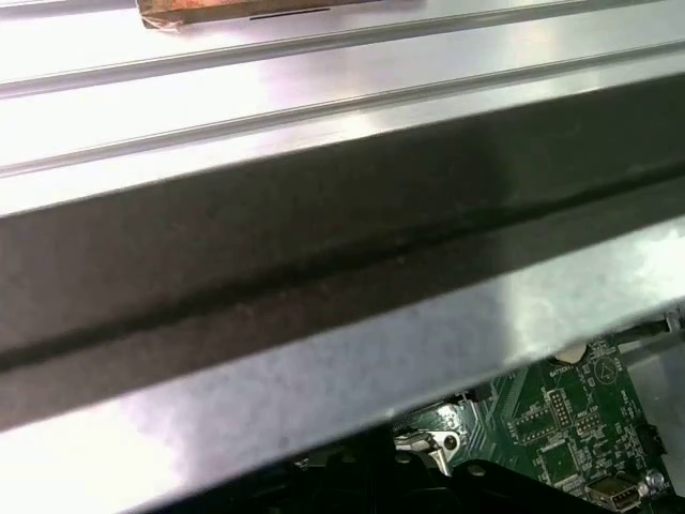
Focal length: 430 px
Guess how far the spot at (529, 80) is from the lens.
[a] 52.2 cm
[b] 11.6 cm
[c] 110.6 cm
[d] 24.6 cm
[d]
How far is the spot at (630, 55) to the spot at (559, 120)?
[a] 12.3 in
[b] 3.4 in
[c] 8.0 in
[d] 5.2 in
[a]
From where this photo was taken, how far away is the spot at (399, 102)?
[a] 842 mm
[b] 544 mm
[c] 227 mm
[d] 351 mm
[c]
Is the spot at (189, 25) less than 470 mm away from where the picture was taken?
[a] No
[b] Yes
[b]
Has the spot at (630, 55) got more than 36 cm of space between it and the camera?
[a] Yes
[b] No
[b]
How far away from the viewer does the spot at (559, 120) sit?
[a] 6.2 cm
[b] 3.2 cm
[b]
